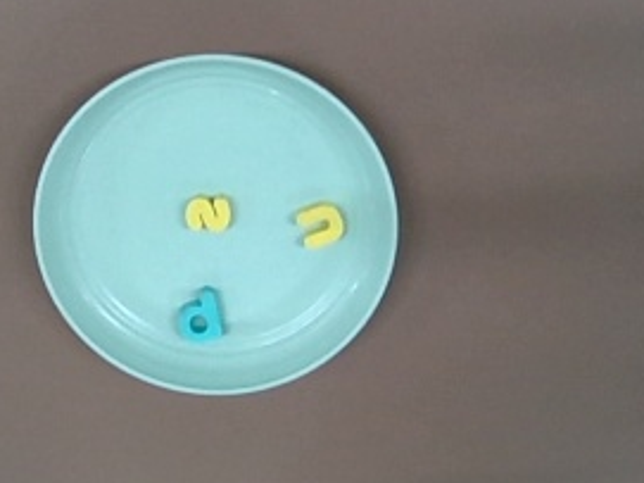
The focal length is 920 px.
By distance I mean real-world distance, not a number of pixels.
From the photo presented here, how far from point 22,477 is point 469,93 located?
0.363 meters

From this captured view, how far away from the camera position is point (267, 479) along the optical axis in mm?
588

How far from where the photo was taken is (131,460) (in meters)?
0.579

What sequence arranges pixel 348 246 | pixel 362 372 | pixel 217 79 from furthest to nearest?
1. pixel 362 372
2. pixel 348 246
3. pixel 217 79

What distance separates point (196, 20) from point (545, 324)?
0.881ft

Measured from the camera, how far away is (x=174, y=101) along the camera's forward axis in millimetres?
489

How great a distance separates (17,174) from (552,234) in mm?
305

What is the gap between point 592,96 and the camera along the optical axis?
50.7 cm

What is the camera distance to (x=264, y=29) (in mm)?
484

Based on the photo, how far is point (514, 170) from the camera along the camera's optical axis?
1.704ft

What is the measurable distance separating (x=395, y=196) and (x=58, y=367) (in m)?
0.228

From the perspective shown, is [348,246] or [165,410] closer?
[348,246]

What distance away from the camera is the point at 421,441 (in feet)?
1.909

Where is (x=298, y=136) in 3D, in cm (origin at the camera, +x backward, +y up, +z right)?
(-50.2, 5.7, -1.4)

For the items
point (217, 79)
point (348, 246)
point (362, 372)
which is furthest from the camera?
point (362, 372)

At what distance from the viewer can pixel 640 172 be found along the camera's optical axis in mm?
524

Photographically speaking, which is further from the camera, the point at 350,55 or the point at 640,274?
the point at 640,274

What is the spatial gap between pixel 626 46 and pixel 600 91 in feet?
0.088

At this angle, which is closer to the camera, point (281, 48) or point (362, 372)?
point (281, 48)

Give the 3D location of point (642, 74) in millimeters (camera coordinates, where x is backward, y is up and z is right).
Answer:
(-504, 90, 171)

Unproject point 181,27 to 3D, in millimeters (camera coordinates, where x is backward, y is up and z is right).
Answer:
(-481, 114, -75)

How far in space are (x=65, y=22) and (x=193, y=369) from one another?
0.210 metres

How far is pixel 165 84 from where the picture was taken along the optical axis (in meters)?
0.482
